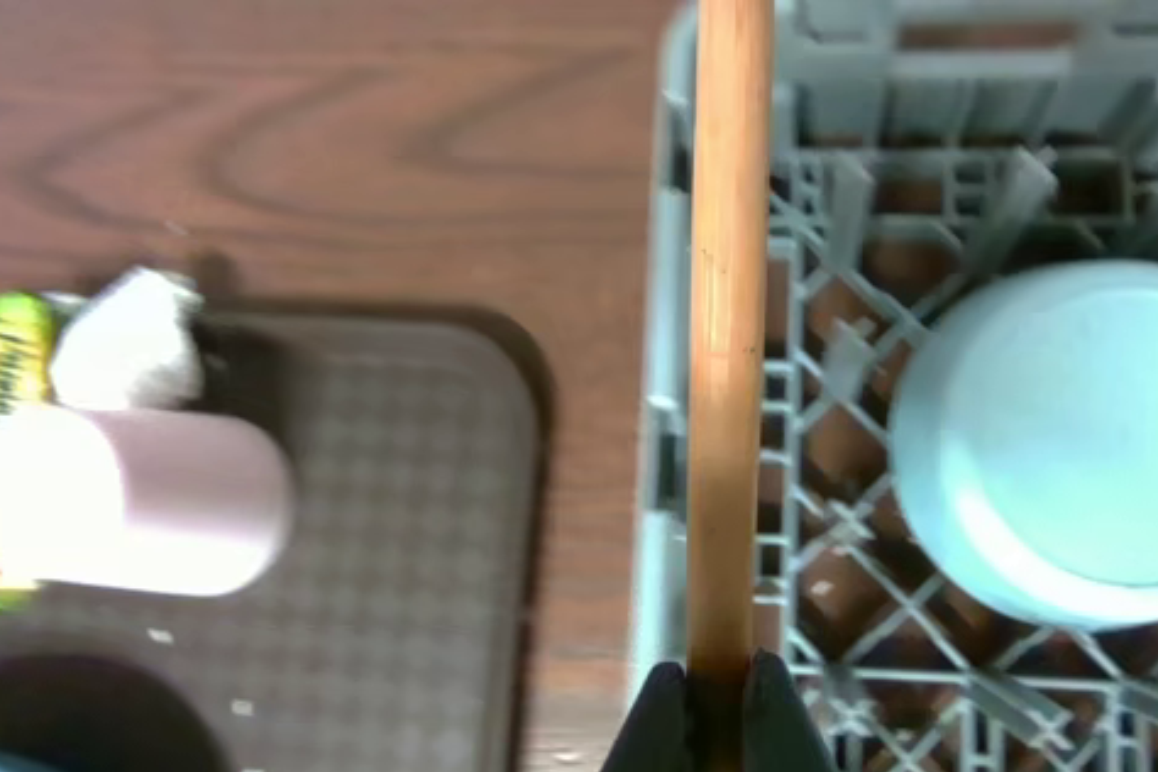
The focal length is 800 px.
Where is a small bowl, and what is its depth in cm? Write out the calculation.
Location: (1105, 423)
Endpoints: (1082, 265), (1127, 623)
Apparent span = sqrt((1127 - 1082)^2 + (623 - 265)^2) = 361 px
True span: about 9.9 cm
Depth = focal length * true span / apparent span = 800 * 9.9 / 361 = 21.9 cm
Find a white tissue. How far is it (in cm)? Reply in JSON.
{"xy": [128, 365], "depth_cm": 30.9}
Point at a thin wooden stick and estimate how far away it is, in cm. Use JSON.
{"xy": [731, 406], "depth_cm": 8.7}
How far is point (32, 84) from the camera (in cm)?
38.9
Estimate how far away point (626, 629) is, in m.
0.311
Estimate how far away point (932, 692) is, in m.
0.284
